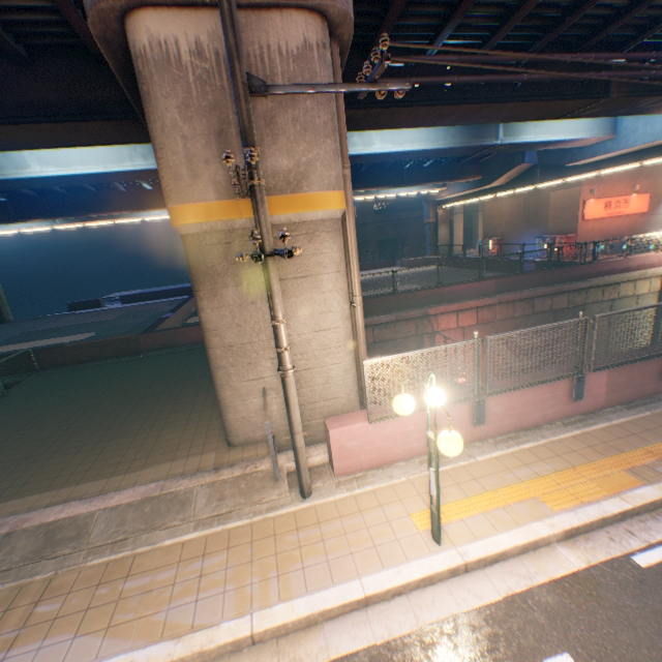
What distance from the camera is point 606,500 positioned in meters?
4.98

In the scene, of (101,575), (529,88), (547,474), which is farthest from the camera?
(529,88)

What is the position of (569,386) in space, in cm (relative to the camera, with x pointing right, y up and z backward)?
(492, -114, -684)

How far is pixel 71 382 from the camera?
12.5 metres

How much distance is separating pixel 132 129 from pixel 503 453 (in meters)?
12.3

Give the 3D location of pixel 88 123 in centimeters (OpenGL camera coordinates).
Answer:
(-632, 540, -862)

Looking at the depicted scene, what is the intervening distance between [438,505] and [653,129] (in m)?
22.4

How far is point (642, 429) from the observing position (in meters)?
6.43

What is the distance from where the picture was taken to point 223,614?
4031 millimetres

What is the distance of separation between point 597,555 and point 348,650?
11.4 feet

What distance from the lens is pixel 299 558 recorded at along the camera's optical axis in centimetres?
464

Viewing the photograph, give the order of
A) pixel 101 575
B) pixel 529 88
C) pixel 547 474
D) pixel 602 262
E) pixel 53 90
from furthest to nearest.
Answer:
pixel 602 262 > pixel 529 88 > pixel 53 90 > pixel 547 474 > pixel 101 575

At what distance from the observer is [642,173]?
28.1m

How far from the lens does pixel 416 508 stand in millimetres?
5242

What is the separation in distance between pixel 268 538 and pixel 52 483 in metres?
4.91

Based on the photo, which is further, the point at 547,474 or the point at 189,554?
the point at 547,474

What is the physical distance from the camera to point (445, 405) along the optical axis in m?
5.98

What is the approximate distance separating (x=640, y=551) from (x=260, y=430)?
20.8ft

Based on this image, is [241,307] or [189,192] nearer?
[189,192]

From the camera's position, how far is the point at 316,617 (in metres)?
3.97

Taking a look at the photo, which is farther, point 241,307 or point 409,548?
point 241,307

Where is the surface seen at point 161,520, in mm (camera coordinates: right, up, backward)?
(-2794, -3136, -5469)

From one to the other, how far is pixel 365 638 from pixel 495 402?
4.46m
